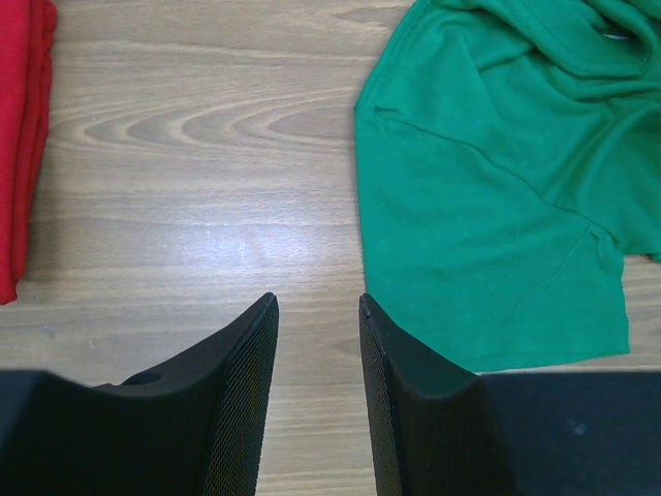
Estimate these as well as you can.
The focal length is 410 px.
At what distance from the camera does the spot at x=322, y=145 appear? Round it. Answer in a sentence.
From the lens, the spot at x=322, y=145 is about 27 cm away.
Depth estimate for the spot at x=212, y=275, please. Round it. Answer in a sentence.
Judging by eye, the spot at x=212, y=275 is 26 cm from the camera.
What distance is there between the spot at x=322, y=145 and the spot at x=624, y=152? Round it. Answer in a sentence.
The straight-line distance between the spot at x=322, y=145 and the spot at x=624, y=152 is 20 cm.
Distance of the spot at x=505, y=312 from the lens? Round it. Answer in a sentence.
In this image, the depth of the spot at x=505, y=312 is roughly 26 cm.
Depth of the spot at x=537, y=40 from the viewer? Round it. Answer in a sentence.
The spot at x=537, y=40 has a depth from the camera of 26 cm.
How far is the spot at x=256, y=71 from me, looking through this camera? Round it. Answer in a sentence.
In camera coordinates, the spot at x=256, y=71 has a depth of 27 cm.
